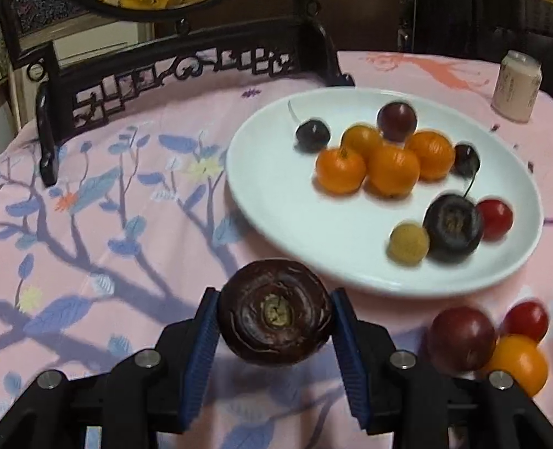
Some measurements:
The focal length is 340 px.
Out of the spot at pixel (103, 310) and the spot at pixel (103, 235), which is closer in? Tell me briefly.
The spot at pixel (103, 310) is in front.

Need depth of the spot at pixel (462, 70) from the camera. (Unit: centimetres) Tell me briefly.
Its depth is about 50.5 cm.

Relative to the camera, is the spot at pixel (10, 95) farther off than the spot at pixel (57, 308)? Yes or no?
Yes.

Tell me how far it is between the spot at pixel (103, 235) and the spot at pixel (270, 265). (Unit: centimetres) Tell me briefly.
I get 17.9 cm.

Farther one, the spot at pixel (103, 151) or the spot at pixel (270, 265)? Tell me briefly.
It would be the spot at pixel (103, 151).

